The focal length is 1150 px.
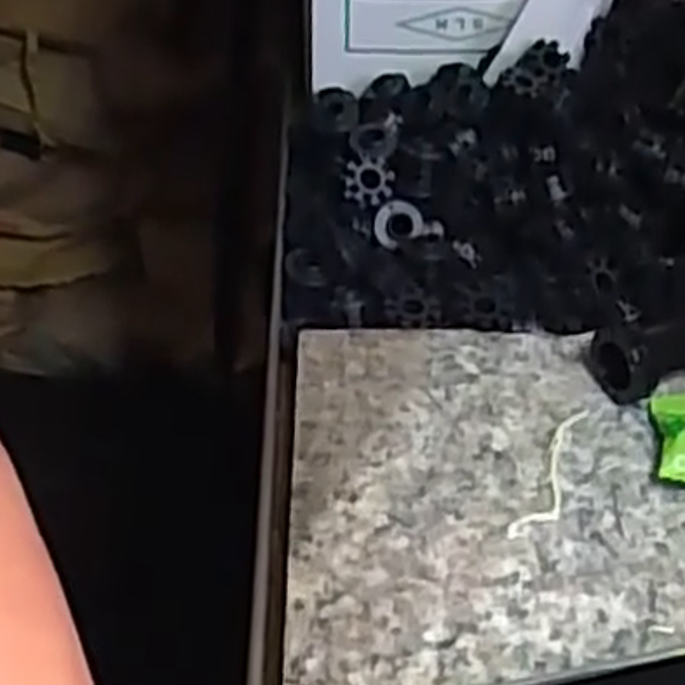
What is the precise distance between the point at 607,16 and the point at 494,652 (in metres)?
0.271

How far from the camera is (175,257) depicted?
1330 millimetres

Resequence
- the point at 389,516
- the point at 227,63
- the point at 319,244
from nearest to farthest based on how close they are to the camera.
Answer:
the point at 389,516 < the point at 319,244 < the point at 227,63

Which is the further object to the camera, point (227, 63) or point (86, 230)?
point (86, 230)

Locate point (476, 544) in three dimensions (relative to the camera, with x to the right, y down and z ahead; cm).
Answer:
(3.8, 5.6, 32.6)

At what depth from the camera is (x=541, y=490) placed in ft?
1.110

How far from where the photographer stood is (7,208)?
1.266 meters

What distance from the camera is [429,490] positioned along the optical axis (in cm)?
33.8

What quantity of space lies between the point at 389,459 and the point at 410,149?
5.50 inches

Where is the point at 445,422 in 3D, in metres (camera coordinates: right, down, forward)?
(0.032, 0.024, 0.356)

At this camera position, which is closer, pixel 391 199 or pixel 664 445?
pixel 664 445

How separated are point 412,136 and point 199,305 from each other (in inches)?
37.74

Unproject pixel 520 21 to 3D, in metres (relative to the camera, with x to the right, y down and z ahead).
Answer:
(0.071, -0.128, 0.451)

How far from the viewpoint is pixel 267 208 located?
3.836ft

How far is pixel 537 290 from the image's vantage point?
0.405 m

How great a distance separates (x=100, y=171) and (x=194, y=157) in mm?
129

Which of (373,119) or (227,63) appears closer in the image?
(373,119)

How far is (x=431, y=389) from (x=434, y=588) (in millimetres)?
70

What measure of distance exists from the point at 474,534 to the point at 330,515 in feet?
0.135

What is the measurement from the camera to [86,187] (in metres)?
1.219

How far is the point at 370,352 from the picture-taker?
375 millimetres

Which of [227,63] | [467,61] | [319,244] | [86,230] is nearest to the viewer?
[319,244]

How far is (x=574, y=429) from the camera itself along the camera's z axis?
0.353 meters
